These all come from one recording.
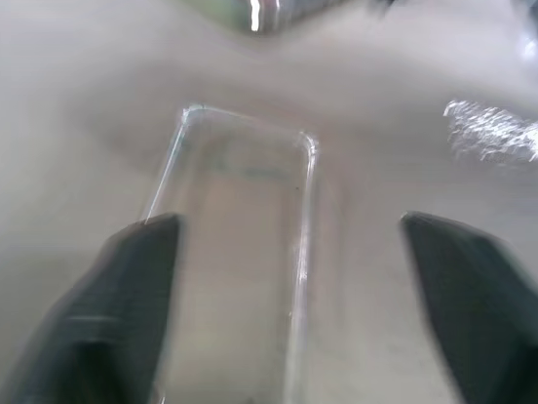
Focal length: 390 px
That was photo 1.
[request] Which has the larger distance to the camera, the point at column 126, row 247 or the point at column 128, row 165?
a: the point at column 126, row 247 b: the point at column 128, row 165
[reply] b
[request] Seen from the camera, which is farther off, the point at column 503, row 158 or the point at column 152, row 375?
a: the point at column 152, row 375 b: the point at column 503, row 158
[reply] b
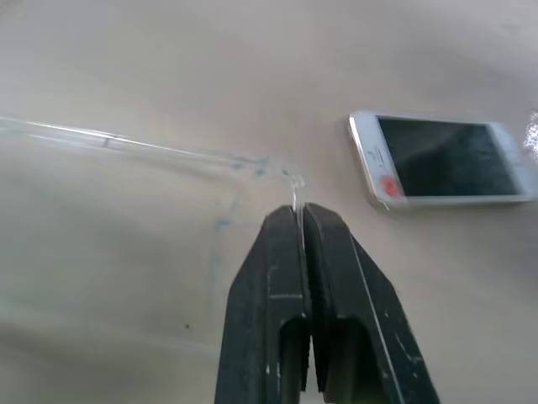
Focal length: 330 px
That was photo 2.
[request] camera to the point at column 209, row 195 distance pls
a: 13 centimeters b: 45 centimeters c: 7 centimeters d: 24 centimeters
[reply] a
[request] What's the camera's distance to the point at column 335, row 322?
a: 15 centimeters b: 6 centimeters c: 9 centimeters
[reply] b
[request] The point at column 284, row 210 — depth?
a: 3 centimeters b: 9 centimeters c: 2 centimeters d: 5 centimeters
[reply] b
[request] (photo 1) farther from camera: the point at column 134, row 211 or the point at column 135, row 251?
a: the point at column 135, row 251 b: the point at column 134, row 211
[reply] b
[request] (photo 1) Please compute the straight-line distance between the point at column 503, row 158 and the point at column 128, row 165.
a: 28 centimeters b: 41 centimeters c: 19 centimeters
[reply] c
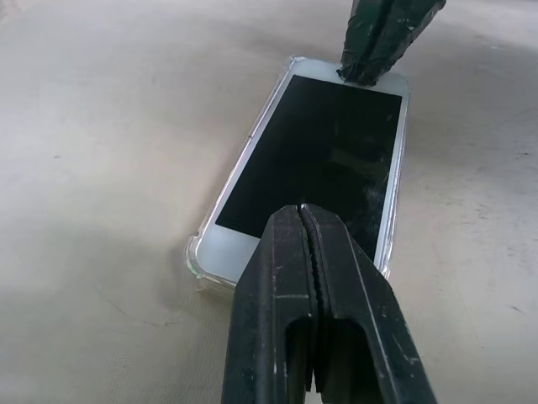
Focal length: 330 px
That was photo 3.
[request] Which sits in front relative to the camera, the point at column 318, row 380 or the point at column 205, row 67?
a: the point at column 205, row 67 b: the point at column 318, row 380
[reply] b
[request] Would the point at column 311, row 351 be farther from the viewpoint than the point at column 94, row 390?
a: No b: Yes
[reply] a
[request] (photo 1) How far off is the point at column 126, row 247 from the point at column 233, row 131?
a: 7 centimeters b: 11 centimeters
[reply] b
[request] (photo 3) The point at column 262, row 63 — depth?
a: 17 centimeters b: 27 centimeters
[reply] a
